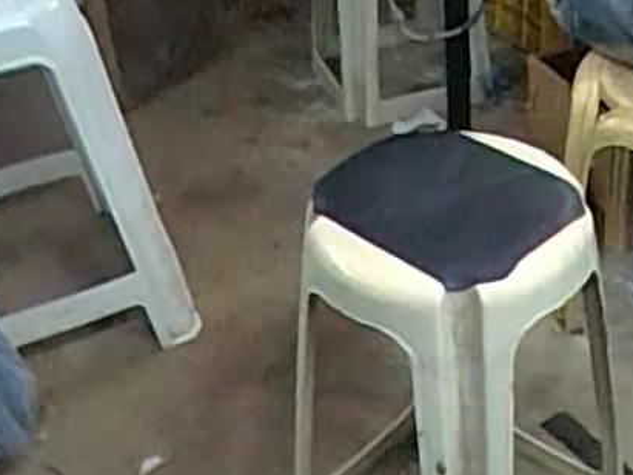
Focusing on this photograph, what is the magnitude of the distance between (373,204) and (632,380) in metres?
0.698

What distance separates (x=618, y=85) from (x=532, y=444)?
532 millimetres

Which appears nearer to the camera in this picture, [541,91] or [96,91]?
[96,91]

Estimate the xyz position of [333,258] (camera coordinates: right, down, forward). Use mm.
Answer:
(17, 20, 949)

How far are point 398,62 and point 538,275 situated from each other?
1.639 m

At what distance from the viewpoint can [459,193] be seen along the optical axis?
1.070 meters

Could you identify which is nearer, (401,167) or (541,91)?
(401,167)

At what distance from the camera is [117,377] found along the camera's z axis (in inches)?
67.12

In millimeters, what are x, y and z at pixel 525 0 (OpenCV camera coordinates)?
(546, -616, 2516)

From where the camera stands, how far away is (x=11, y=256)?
196.6 centimetres

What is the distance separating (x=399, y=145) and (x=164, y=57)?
1485 millimetres

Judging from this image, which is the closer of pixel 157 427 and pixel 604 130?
pixel 604 130

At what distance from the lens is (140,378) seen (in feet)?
5.556

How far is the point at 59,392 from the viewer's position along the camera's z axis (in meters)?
1.681

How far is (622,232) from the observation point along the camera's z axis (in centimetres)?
173.7

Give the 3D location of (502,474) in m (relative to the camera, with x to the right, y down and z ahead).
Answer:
(0.191, 0.242, 0.999)

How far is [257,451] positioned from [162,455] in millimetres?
164

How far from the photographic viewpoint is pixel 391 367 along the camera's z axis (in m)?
1.487

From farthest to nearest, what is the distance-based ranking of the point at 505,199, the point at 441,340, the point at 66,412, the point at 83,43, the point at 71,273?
the point at 71,273, the point at 66,412, the point at 83,43, the point at 505,199, the point at 441,340

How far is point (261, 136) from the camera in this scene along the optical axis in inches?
89.37

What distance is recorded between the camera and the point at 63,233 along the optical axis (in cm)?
196.5

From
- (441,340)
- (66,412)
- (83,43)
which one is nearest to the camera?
(441,340)

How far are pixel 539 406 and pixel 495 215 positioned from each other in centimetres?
65.9
